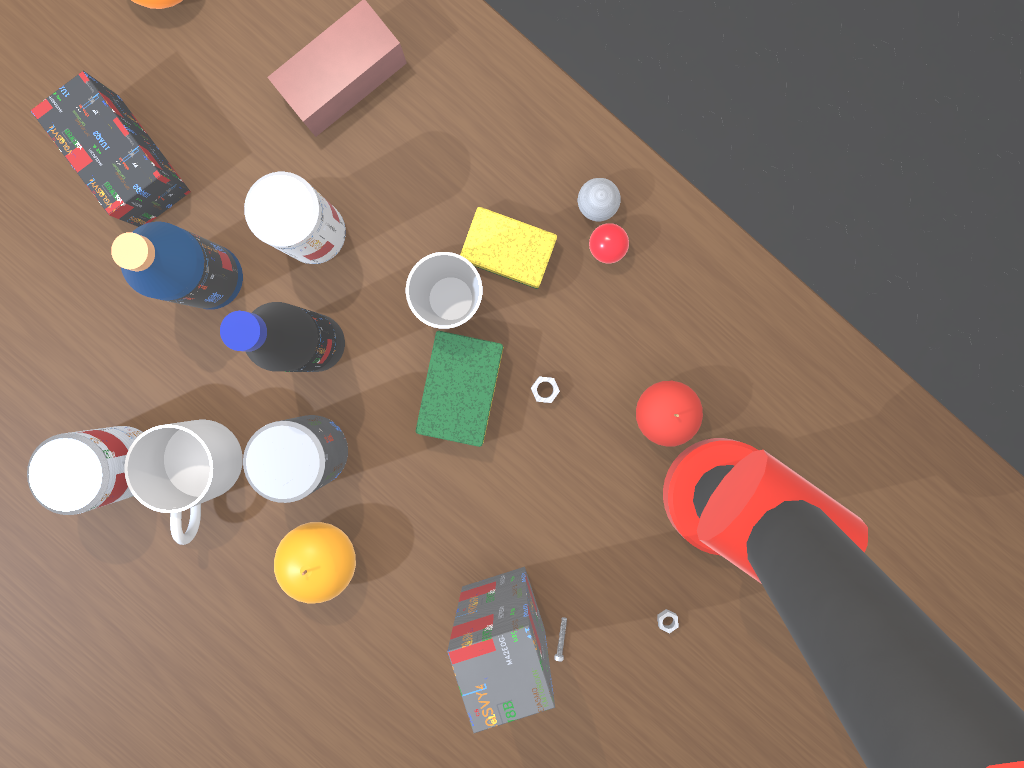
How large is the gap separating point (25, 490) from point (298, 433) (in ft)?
1.107

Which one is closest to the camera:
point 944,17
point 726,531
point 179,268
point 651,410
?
point 726,531

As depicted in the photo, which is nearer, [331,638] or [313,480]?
[313,480]

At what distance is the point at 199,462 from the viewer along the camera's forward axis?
82.2 cm

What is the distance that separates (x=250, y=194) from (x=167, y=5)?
25.2cm

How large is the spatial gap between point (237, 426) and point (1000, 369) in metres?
1.461

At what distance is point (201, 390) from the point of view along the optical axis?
0.825m

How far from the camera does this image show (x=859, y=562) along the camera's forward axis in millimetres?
471

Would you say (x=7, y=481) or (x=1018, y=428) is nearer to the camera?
(x=7, y=481)

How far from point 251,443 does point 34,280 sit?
323 mm

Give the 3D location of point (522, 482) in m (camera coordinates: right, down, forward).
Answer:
(0.011, 0.102, 0.826)

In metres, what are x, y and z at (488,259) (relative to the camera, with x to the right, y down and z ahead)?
(-0.023, -0.124, 0.797)

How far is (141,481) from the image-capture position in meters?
0.765

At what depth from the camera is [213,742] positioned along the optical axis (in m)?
0.829

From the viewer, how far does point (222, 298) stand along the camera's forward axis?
79.5 cm

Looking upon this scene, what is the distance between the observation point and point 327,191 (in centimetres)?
82.2

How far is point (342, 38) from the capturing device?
770mm
